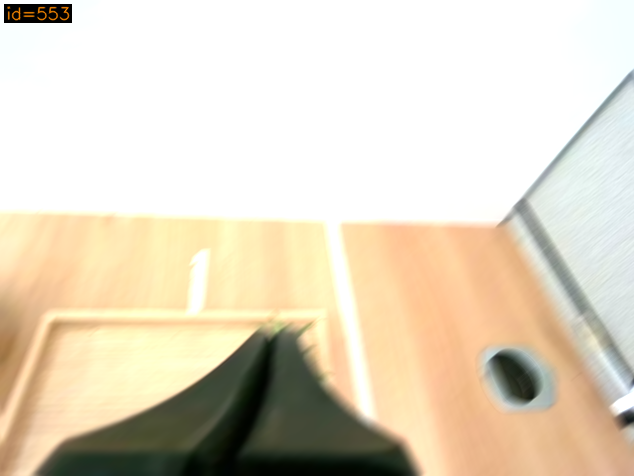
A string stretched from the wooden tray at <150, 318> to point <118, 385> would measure six centimetres.
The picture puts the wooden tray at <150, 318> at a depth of thirty-six centimetres.
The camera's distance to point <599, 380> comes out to forty-two centimetres.
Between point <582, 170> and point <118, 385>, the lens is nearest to point <118, 385>.
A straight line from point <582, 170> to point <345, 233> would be twenty-nine centimetres long.
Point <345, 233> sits fifty centimetres from the camera.
